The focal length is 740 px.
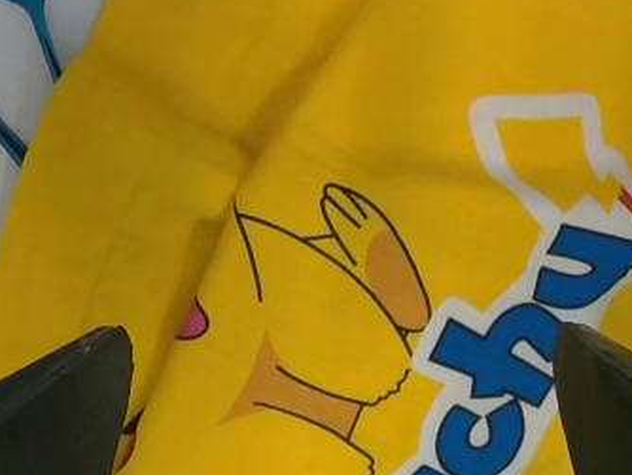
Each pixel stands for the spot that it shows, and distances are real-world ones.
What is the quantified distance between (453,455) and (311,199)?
0.459 ft

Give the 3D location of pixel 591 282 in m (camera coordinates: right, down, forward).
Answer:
(0.129, 0.021, 0.342)

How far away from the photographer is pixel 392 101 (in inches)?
12.66

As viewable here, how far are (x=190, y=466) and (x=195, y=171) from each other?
0.134 m

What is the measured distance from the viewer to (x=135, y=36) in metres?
0.305

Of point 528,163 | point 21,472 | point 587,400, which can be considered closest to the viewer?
point 21,472

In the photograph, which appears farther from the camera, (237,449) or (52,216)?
(237,449)

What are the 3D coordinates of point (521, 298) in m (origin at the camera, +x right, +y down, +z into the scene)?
(0.095, 0.028, 0.340)

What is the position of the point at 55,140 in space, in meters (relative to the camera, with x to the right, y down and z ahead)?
(-0.107, -0.040, 0.307)

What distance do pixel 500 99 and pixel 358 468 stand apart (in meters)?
0.181

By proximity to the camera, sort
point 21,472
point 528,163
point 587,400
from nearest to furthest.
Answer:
point 21,472 < point 587,400 < point 528,163

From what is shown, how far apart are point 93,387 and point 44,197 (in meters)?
0.200

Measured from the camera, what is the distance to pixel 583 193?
13.25 inches

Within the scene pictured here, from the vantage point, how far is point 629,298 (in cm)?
34.6

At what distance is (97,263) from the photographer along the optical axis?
31.6 centimetres

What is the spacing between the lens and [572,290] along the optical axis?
342mm

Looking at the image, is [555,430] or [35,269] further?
[555,430]

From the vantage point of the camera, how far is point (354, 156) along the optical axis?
0.323m

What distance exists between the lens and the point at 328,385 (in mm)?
337

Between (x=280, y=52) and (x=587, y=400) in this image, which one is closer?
(x=587, y=400)

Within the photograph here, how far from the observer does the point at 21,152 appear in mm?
308

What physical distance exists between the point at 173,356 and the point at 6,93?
130mm

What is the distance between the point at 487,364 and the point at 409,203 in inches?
3.34
